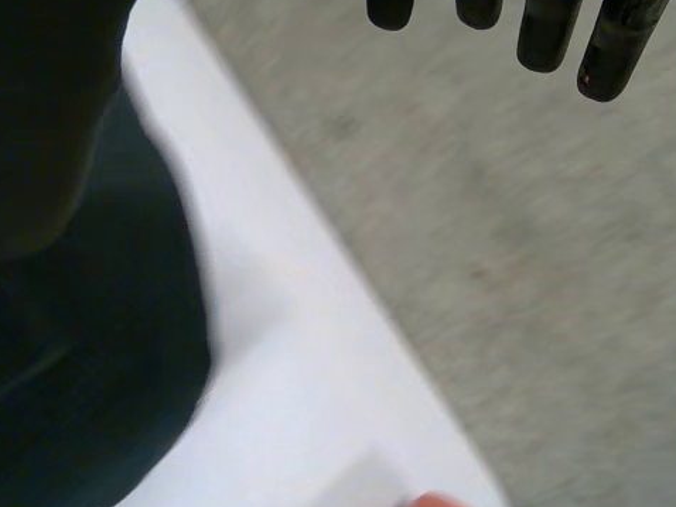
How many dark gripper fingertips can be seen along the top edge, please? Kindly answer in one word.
Four
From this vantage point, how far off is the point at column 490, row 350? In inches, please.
Approximately 22.4 inches
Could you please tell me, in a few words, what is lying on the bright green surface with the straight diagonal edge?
The surface is white, not green.
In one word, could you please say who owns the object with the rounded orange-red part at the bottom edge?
Unknown
